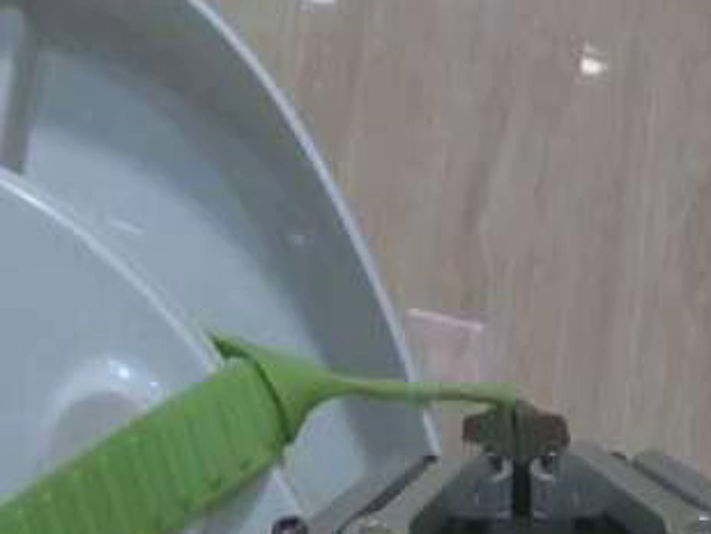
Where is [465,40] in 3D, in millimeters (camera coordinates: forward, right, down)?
(673, 103, -156)

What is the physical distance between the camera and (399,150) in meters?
0.672

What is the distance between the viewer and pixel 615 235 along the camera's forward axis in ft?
2.165

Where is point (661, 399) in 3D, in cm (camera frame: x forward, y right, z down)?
(65.0, 28.1, 9.3)

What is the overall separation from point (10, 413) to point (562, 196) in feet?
1.795

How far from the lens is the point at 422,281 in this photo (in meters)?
0.661

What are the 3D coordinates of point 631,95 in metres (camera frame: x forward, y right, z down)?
(0.666, 0.261, -0.120)

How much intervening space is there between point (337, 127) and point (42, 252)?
0.487 metres

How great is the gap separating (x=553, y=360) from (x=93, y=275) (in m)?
0.526

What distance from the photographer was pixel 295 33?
26.70 inches

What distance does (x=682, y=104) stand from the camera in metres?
0.662

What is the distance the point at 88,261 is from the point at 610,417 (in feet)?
1.814

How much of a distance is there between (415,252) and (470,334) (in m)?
0.074

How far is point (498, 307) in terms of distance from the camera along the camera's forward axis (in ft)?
2.148

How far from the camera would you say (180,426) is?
185 millimetres

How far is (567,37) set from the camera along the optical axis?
26.34 inches

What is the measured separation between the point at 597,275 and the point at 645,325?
0.187 feet

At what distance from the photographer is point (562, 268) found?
662 mm
